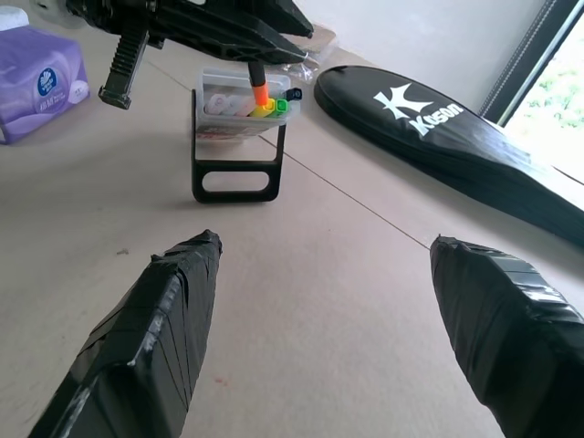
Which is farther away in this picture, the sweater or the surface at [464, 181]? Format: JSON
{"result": null}
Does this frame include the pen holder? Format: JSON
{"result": true}
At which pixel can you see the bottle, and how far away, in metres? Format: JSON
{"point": null, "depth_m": null}
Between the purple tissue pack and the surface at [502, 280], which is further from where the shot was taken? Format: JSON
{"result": "purple tissue pack"}
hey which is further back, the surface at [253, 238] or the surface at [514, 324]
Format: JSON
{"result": "surface at [253, 238]"}
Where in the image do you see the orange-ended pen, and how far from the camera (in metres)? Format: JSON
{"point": [259, 86], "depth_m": 0.249}
